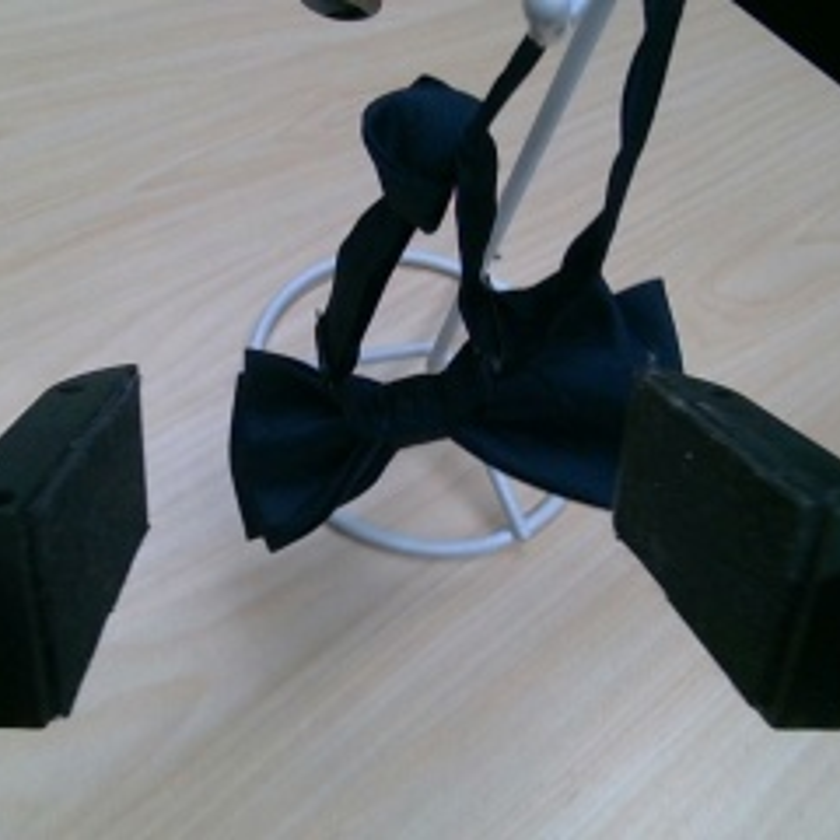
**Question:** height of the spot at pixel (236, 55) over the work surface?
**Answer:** Its height is 0 millimeters.

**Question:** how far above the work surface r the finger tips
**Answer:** The drop is 152 millimeters.

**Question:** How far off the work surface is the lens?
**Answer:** It's 247 millimeters up.

